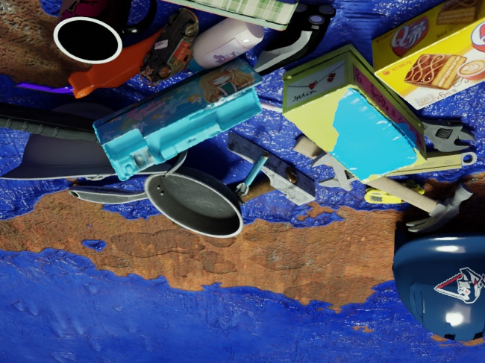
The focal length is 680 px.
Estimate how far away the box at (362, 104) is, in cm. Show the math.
Edge pixels: (303, 63), (400, 169)
Actual size ≈ 21.0 cm
Apparent size = √((400 - 303)² + (169 - 63)²) = 144 px
Distance from the camera = focal length · actual size / apparent size = 680 · 21.0 / 144 = 99.2 cm
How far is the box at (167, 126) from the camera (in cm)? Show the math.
Edge pixels: (105, 153), (262, 79)
Actual size ≈ 23.4 cm
Apparent size = √((262 - 105)² + (153 - 79)²) = 174 px
Distance from the camera = focal length · actual size / apparent size = 680 · 23.4 / 174 = 91.4 cm
